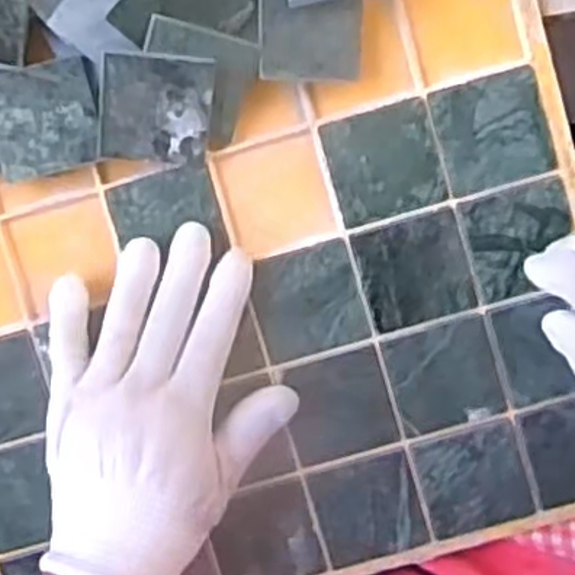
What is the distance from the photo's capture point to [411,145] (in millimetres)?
427

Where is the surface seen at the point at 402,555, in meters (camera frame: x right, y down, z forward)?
(0.056, 0.131, 0.447)

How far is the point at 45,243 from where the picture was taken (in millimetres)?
448

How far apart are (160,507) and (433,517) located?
0.135 metres

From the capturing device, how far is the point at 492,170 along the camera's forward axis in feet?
1.399

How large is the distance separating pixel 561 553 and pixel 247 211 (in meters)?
0.223

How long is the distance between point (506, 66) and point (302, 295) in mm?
143

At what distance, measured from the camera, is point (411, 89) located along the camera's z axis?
0.429 meters

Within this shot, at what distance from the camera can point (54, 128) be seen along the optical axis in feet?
1.409

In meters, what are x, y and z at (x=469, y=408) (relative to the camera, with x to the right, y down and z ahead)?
(0.087, 0.058, 0.438)

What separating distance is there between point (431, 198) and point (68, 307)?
0.592 ft

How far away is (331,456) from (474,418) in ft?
0.233

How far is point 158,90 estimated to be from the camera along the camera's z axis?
0.410 metres

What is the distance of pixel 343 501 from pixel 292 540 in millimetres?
32

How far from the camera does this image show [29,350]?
451mm

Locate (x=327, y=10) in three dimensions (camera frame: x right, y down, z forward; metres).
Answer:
(0.018, -0.126, 0.415)

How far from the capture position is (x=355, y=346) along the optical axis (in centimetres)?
43.8

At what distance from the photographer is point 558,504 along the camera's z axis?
17.44 inches
